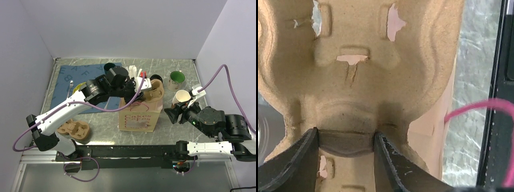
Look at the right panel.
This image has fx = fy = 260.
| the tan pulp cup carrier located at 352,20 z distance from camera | 16 centimetres |
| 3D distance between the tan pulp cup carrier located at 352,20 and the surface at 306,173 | 10 centimetres |
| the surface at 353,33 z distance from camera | 16 centimetres |
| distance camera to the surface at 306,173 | 10 centimetres |
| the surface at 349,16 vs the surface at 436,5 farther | the surface at 349,16 |
